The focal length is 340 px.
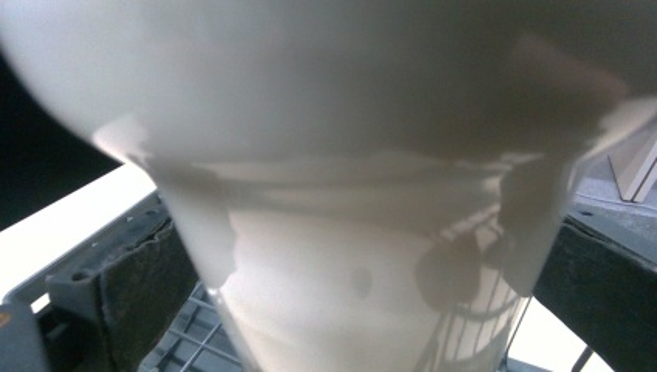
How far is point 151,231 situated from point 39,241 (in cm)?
33.5

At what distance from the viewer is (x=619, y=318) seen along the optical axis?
66 millimetres

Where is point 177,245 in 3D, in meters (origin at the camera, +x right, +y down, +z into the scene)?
(-0.034, 0.013, 0.075)

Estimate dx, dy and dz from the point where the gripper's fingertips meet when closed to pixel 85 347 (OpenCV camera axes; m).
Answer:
(-0.052, 0.022, -0.053)

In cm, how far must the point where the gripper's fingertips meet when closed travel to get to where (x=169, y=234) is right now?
5.9

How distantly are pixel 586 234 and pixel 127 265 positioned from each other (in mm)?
93

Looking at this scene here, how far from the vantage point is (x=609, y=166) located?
5.044 ft

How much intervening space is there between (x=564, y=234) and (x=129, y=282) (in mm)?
91

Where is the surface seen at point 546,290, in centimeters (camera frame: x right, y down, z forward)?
(5.2, 2.5, 7.9)

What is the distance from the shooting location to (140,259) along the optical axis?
6.6 centimetres

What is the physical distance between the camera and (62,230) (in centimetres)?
32.2

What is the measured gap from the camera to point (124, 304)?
0.063 m

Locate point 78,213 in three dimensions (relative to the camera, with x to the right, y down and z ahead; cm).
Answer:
(-25.6, 2.8, 34.3)

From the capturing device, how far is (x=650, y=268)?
6.1 cm

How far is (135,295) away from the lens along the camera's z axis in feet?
0.215

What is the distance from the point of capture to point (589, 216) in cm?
7.5

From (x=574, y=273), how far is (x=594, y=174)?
183.0 centimetres

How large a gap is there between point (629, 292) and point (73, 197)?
1.484ft

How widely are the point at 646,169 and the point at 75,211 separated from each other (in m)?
1.722

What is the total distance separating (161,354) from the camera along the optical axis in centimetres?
18.7
